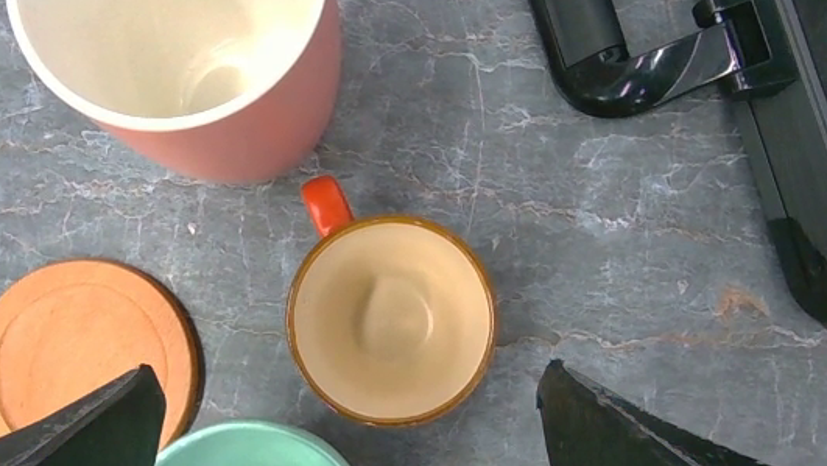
Would you agree or disagree that, from the camera's view, the pink cup at [178, 22] is not on the gripper's left?
Answer:
disagree
If a conveyor moved the pink cup at [178, 22] sideways until it reached the gripper, would it carry the pink cup at [178, 22] left or right in the camera image?
Answer:
right
